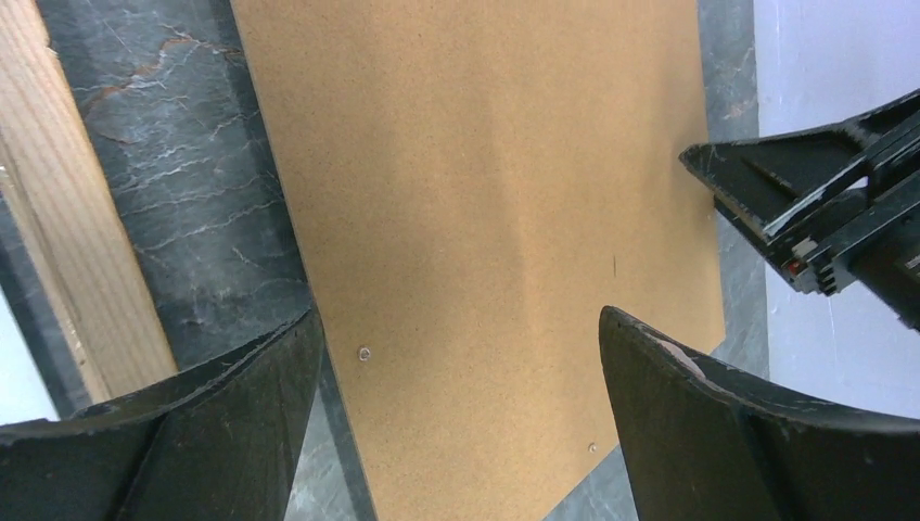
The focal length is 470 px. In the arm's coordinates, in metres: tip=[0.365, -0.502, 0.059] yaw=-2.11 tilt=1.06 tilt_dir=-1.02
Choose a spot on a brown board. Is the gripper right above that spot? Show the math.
Brown board: pixel (484, 124)
Spot straight below the gripper: (393, 310)
Offset right in the picture ≈ 0.042 m
Offset up in the picture ≈ 0.079 m
Picture right, in the arm's axes = (cos(yaw), sin(yaw)) = (cos(-2.11), sin(-2.11)) = (-0.513, -0.858)
Picture up, in the arm's axes = (-sin(yaw), cos(yaw)) = (0.858, -0.513)
Move = offset right × picture right + offset up × picture up = 0.042 × (-0.513, -0.858) + 0.079 × (0.858, -0.513) = (0.046, -0.077) m
Target = tip + move = (0.365, -0.502) + (0.046, -0.077) = (0.411, -0.579) m
Distance to move = √(0.046² + (-0.077)²) = 0.090 m
Lined up (within 0.02 m)? 0.090 ≥ 0.02, so no
